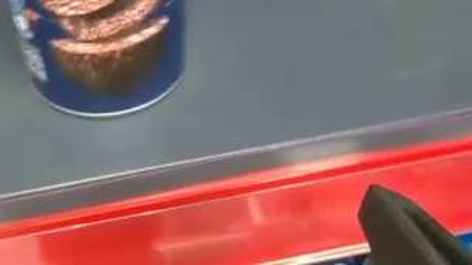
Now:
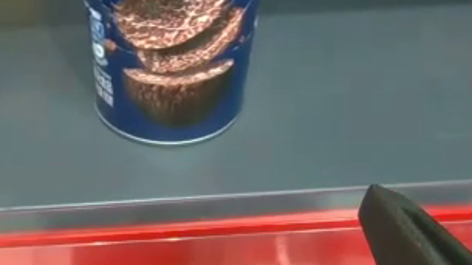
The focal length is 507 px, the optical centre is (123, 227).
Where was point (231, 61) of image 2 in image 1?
[165, 18]
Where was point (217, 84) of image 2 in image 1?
[153, 45]
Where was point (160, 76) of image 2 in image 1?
[90, 44]
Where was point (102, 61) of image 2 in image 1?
[27, 34]
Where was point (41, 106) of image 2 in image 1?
out of view
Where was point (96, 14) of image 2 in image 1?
out of view
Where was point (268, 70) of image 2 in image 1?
[209, 21]
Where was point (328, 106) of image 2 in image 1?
[276, 53]
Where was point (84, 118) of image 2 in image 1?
[19, 97]
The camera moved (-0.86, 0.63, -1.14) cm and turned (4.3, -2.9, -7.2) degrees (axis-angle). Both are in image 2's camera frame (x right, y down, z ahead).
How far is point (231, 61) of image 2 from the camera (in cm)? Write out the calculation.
Match in image 1: (165, 18)
Lens distortion: small
With the camera's turn undone = (165, 18) rotated by (-4.3, 2.9, 7.2) degrees = (212, 68)
Disparity in x = 212 - 231 = -19 px
Pixels from centre = 212 - 123 = 89 px
Depth = (focal length * move right - pixels from centre * move ahead) / disparity = (507 * (-0.86) - 89 * (-1.14)) / (-19) = (-436.02 - (-101.46)) / (-19) = -334.56 / (-19) = 17.6 cm
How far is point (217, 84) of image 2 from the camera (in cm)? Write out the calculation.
Match in image 1: (153, 45)
Lens distortion: small
With the camera's turn undone = (153, 45) rotated by (-4.3, 2.9, 7.2) degrees = (198, 93)
Disparity in x = 198 - 217 = -19 px
Pixels from centre = 198 - 123 = 75 px
Depth = (focal length * move right - pixels from centre * move ahead) / disparity = (507 * (-0.86) - 75 * (-1.14)) / (-19) = (-436.02 - (-85.5)) / (-19) = -350.52 / (-19) = 18.4 cm
